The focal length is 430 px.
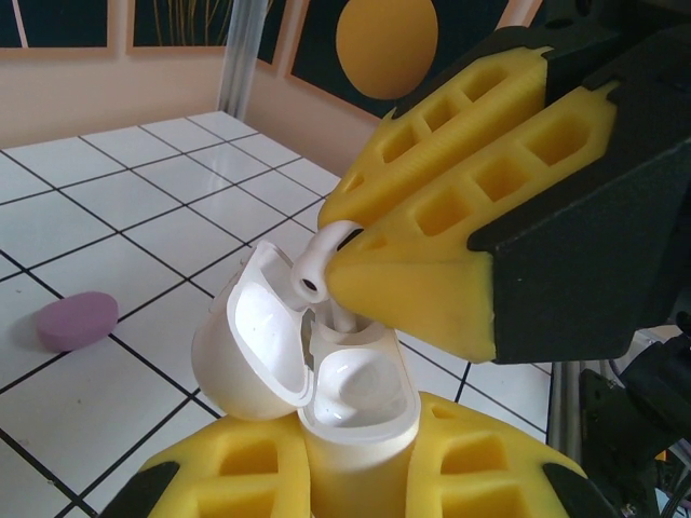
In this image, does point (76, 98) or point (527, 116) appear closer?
point (527, 116)

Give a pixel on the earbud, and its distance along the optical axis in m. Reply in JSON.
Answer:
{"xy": [314, 262], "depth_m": 0.096}

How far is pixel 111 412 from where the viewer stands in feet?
1.03

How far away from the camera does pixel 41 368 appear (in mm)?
323

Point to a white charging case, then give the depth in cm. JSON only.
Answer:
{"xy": [362, 416], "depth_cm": 7.5}

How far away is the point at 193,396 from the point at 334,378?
0.30m

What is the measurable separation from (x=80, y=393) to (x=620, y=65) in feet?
1.22

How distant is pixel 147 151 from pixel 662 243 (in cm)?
66.0

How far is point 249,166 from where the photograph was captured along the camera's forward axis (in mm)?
684

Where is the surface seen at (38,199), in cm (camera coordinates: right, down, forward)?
(-33.5, -6.8, 46.4)

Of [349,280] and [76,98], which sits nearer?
[349,280]

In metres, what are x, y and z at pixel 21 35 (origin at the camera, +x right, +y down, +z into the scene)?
(-0.364, -0.256, 0.478)

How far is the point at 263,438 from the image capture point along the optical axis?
69 millimetres

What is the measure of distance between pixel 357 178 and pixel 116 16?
62.9 centimetres

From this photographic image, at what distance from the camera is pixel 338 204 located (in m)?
0.10

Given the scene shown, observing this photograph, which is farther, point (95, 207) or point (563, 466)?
point (95, 207)

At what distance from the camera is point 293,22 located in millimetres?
748

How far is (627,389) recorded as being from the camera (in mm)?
431

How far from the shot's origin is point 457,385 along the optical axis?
45.7 cm
